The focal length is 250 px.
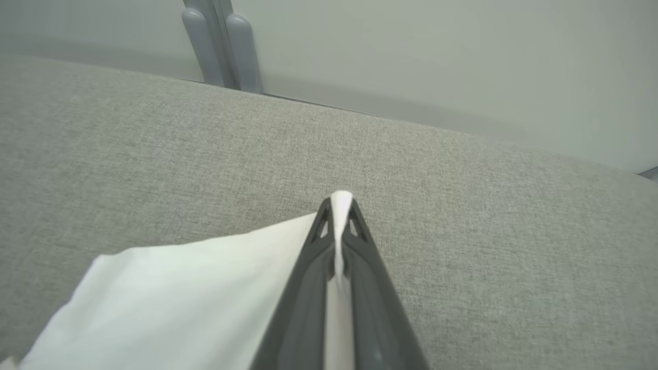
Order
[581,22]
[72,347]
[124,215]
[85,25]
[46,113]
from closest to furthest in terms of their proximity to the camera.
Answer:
[72,347] → [124,215] → [46,113] → [581,22] → [85,25]

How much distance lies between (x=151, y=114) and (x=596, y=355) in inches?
11.34

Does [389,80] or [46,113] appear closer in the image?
[46,113]

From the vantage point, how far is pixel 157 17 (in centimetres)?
40.2

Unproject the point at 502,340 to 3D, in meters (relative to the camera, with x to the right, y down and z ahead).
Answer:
(0.085, 0.077, 0.122)

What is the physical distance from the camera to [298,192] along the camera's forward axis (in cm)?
14.2

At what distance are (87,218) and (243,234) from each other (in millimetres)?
76

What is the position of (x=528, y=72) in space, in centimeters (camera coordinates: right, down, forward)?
(31.9, -17.8, 39.5)

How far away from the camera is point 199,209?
12.9cm

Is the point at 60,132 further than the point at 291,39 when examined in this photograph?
No

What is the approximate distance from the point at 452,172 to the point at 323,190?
8.8 cm

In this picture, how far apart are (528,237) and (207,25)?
50.0cm

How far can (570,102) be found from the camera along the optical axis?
431 mm

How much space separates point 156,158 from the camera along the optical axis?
0.459ft

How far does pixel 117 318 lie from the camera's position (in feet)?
0.331

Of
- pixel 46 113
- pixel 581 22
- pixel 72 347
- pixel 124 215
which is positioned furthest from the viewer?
pixel 581 22

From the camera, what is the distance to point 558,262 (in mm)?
146

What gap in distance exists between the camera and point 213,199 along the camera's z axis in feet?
0.435

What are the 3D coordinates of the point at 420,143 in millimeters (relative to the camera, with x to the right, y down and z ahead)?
(64, -28, 176)

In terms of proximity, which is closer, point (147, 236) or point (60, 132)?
point (147, 236)

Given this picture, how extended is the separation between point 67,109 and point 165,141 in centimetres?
7.0

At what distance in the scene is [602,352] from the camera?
126 mm
